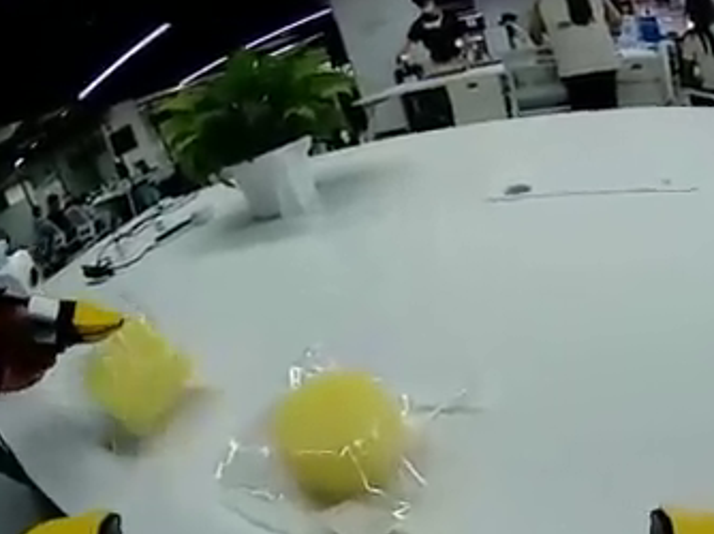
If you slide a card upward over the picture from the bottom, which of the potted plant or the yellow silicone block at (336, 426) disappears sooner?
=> the yellow silicone block
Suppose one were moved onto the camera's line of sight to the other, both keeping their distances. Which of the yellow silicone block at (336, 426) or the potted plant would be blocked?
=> the potted plant
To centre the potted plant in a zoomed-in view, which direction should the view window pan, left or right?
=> left
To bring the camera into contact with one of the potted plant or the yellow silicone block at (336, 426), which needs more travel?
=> the potted plant
